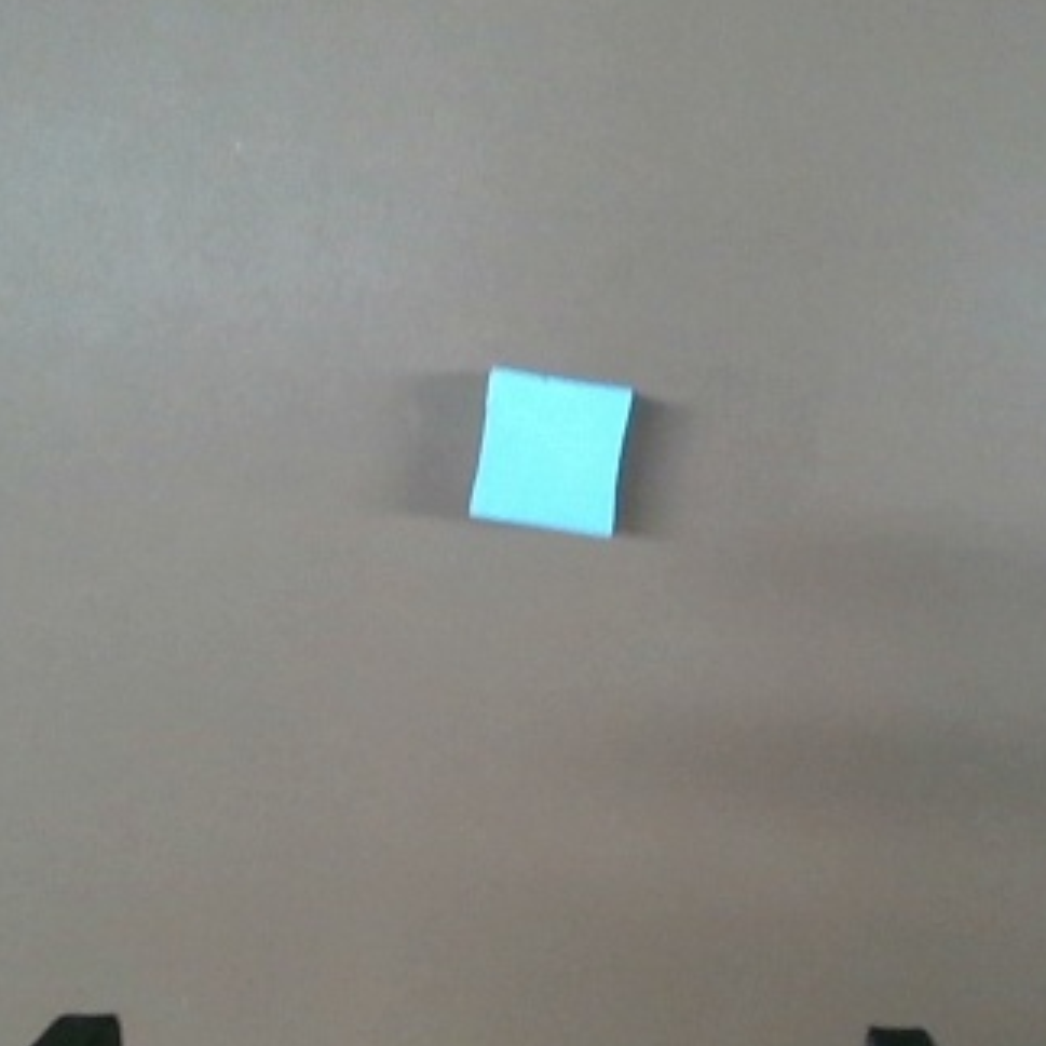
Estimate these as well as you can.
(1) How wide is the blue block, for grasping purposes, in centimetres? Reply in plain English.
Solution: The span of the blue block from edge to edge is 5.7 cm.
(2) Depth of the blue block from the viewer, in centimetres? Reply in plain English.
Solution: The blue block has a depth from the camera of 51.2 cm.
